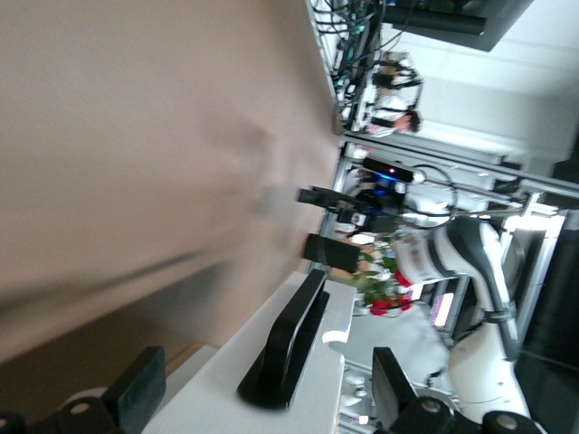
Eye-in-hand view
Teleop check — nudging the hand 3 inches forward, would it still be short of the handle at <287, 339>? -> No.
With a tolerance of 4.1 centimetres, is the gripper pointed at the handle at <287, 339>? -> Yes.
